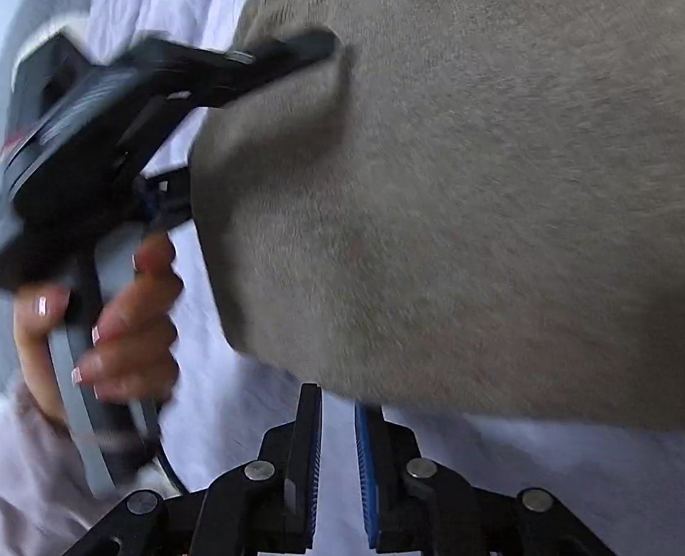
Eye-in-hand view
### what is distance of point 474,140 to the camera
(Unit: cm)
Its depth is about 10.7 cm.

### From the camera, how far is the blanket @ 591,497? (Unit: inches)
Maybe 3.1 in.

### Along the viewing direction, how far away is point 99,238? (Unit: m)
0.124 m.

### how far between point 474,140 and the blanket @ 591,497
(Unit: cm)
Approximately 11.2 cm.

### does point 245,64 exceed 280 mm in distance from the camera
No

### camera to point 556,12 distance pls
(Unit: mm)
The camera is 81 mm from point 556,12.

